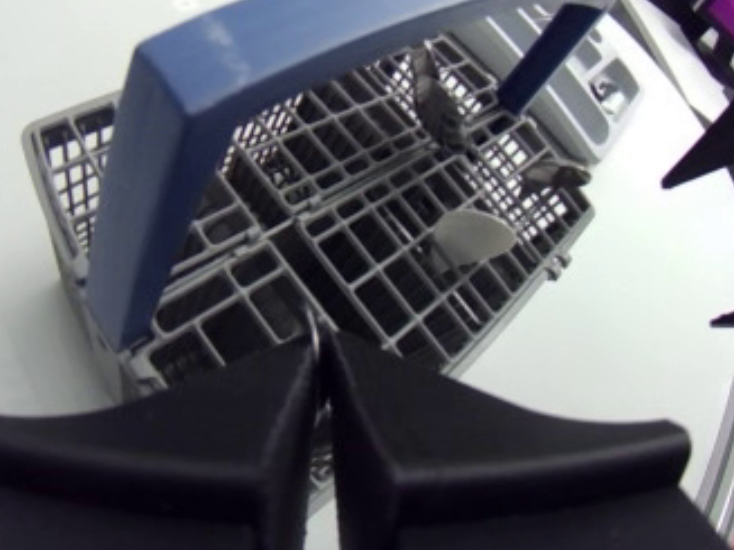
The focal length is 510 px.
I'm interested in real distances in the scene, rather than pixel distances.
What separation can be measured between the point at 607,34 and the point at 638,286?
549 mm

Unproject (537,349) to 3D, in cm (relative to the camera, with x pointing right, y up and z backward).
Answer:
(12.3, -5.5, -35.1)

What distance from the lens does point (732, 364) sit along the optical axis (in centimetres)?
47.9

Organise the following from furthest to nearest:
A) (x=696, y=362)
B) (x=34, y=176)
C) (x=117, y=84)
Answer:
(x=696, y=362) → (x=117, y=84) → (x=34, y=176)

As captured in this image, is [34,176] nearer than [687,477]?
Yes

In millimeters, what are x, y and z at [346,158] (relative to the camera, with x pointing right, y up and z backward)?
(-8, 45, -192)

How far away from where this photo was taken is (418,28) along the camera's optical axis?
0.081 metres

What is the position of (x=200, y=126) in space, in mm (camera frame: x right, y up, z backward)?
(-21, 19, -61)

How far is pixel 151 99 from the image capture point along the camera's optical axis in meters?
0.061

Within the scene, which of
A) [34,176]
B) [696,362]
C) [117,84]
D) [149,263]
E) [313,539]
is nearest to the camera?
[149,263]

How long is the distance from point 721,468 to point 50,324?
1.788 feet

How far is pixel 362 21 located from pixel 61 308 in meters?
0.224

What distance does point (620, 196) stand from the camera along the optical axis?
0.499 metres

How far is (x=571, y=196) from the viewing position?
243 millimetres

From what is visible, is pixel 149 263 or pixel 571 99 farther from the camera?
pixel 571 99

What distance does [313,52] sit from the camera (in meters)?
0.066

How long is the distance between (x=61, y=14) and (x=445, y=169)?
1.023ft

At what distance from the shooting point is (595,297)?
15.98 inches

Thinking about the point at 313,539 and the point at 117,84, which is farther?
the point at 117,84

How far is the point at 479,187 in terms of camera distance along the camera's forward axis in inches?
8.41

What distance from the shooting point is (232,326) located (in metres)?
0.145

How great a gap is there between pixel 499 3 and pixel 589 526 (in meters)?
0.099

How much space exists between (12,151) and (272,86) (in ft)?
0.875
